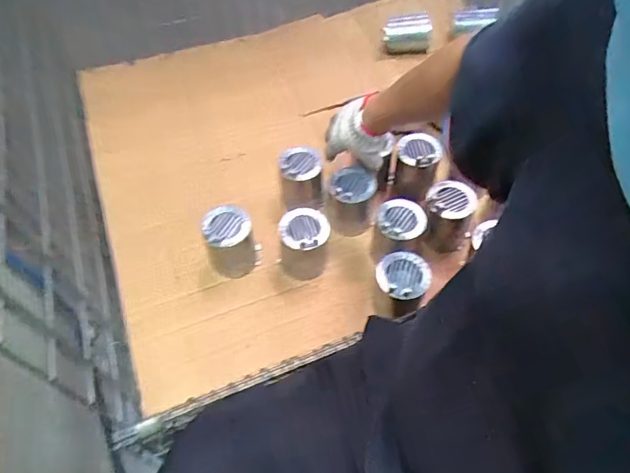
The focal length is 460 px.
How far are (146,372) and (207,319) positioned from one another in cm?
13.1

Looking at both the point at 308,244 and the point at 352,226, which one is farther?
the point at 352,226

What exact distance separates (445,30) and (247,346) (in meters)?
1.01

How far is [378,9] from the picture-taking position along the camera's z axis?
4.413 ft

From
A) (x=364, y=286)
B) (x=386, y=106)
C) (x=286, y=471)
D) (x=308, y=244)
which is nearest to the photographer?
(x=286, y=471)

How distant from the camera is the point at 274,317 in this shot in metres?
0.83

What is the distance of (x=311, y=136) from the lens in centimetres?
124.5

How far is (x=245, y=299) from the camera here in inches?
33.20

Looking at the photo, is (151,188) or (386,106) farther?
(151,188)

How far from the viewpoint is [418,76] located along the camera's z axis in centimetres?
65.5

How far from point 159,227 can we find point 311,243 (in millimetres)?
371

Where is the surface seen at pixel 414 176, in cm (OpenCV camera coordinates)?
(20.7, -12.4, 95.0)

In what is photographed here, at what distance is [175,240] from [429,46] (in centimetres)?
87.2

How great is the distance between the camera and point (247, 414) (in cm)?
58.6

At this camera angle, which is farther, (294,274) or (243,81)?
(243,81)

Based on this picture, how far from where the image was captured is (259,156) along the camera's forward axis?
108.0 centimetres

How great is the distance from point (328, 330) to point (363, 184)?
27.4cm

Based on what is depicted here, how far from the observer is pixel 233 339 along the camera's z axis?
2.616 ft

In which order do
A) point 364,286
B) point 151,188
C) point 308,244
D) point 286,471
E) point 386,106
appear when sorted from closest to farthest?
point 286,471, point 386,106, point 308,244, point 364,286, point 151,188

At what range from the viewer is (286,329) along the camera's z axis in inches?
32.23

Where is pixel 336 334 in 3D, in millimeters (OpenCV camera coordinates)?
(38, 177, 824)

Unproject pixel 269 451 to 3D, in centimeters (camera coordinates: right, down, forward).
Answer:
(-5.3, 24.9, 53.0)

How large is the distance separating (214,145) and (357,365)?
0.67 m
